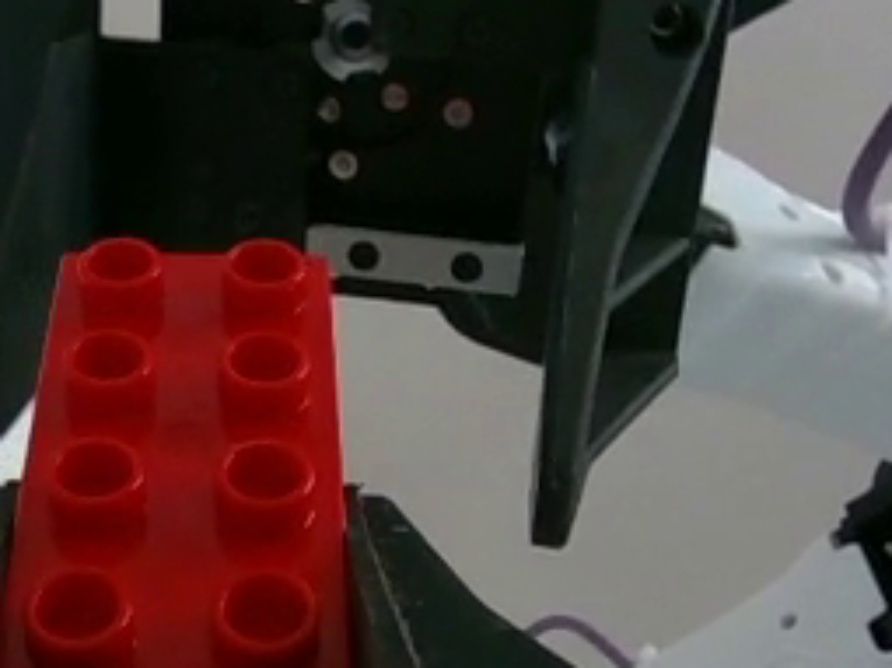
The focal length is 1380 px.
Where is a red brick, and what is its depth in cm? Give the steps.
Location: (173, 526)
Opposite edges: (10, 544), (346, 548)
Span in the image = √((346 − 10)² + (548 − 544)²) = 336 px
Physical span ≈ 3.1 cm
Distance = focal length × physical span ÷ span in the image = 1380 × 3.1 ÷ 336 = 12.7 cm
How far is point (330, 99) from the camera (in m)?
0.262
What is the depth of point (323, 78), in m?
0.261
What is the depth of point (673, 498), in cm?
86.4
